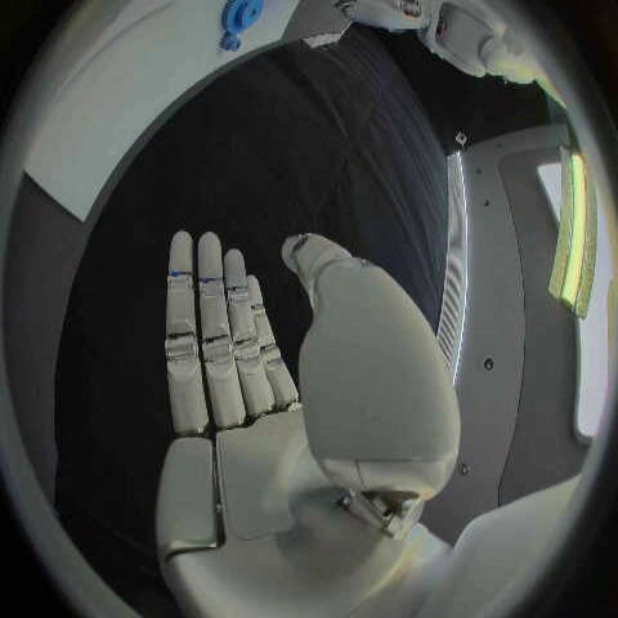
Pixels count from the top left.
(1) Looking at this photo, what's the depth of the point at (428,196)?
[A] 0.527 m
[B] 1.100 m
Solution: B
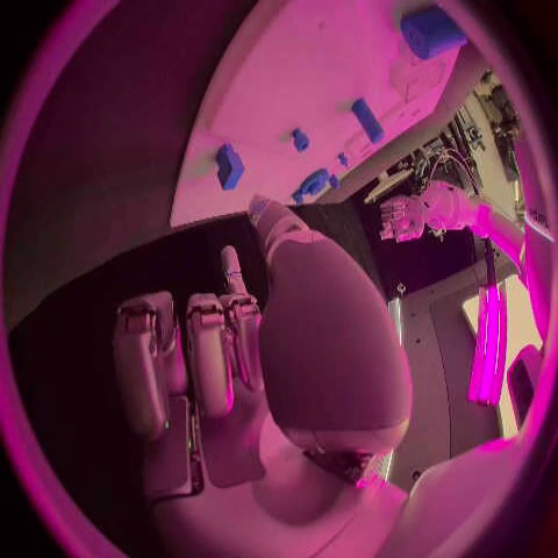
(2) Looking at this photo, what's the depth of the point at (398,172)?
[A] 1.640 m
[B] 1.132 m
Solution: B
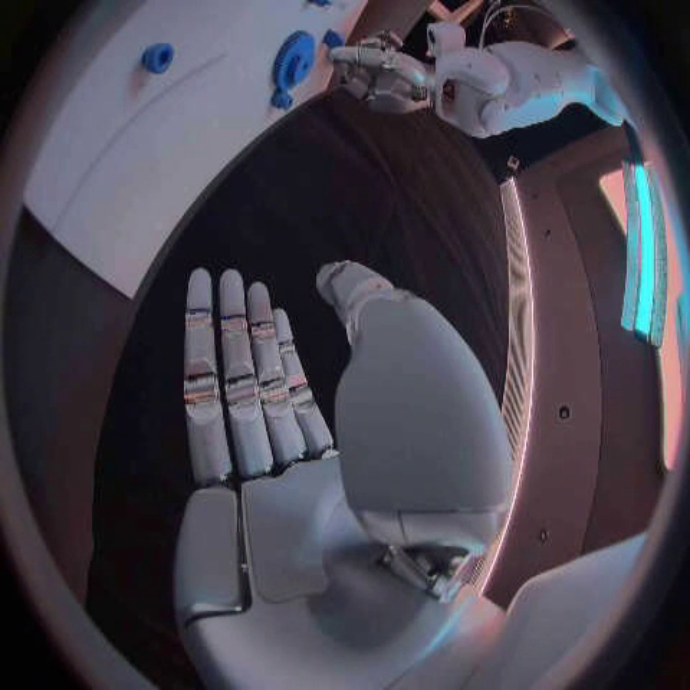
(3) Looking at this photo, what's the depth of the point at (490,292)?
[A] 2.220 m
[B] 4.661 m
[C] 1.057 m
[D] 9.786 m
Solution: C
